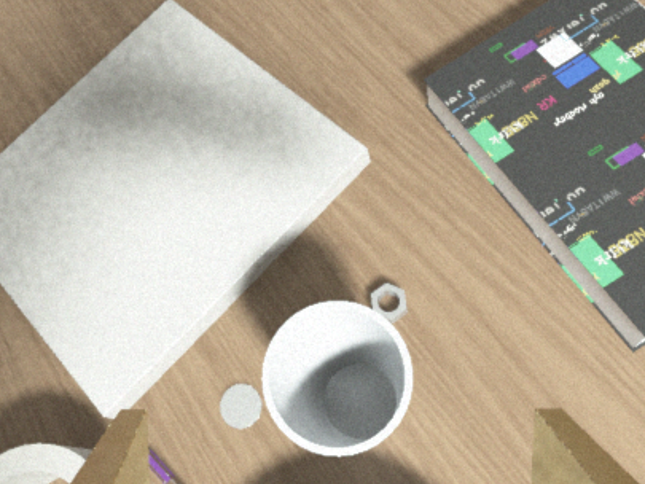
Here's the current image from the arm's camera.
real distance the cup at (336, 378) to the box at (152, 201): 16.3 centimeters
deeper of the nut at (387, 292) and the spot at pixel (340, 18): the spot at pixel (340, 18)
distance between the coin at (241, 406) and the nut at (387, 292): 10.9 centimeters
